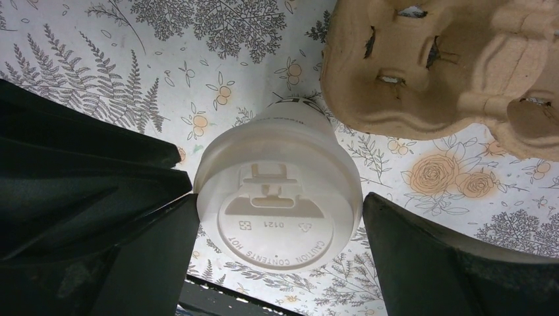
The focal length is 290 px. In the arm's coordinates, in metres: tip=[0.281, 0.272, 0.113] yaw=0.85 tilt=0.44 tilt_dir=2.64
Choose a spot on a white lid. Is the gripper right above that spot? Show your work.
White lid: pixel (280, 210)
Where the gripper would land: (280, 196)
Offset right in the image ≈ 0.002 m
Offset up in the image ≈ 0.001 m
Image right, in the arm's axes = (cos(yaw), sin(yaw)) = (cos(0.85), sin(0.85)) = (0.660, 0.751)
Image up, in the arm's axes = (-sin(yaw), cos(yaw)) = (-0.751, 0.660)
Move = offset right × image right + offset up × image up = 0.002 × (0.660, 0.751) + 0.001 × (-0.751, 0.660) = (0.001, 0.002) m
New position = tip + move = (0.281, 0.272) + (0.001, 0.002) = (0.282, 0.274) m
Distance to move = √(0.001² + 0.002²) = 0.002 m
Lined up (within 0.02 m)? 0.002 < 0.02, so yes
